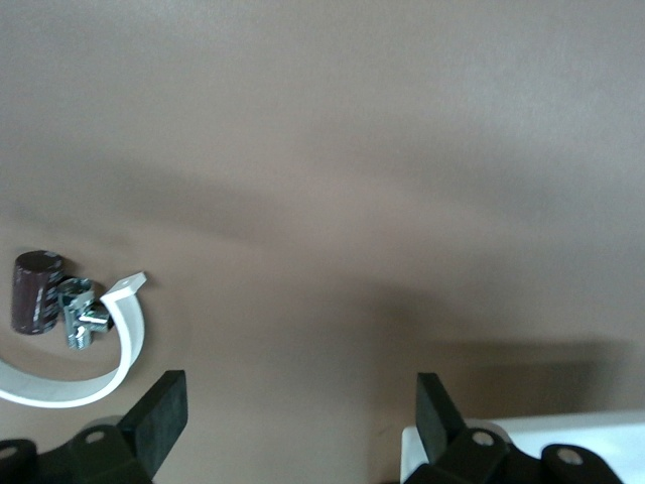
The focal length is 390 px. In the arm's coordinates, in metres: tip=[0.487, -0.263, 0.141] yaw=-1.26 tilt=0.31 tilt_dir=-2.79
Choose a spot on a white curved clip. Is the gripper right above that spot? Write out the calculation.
White curved clip: at (21, 387)
Where the gripper would land: (308, 253)
Error right in the picture ≈ -0.256 m
Error up in the picture ≈ -0.119 m
Picture right, in the arm's axes = (cos(yaw), sin(yaw)) = (cos(-1.26), sin(-1.26)) = (0.306, -0.952)
Picture up, in the arm's axes = (-sin(yaw), cos(yaw)) = (0.952, 0.306)
Move = error right * picture right + error up * picture up = -0.256 * (0.306, -0.952) + (-0.119) * (0.952, 0.306) = (-0.192, 0.207) m
Target = tip + move = (0.487, -0.263) + (-0.192, 0.207) = (0.295, -0.056) m
Distance to move = sqrt((-0.192)^2 + 0.207^2) = 0.282 m
Lined up (within 0.02 m)? 0.282 >= 0.02, so no
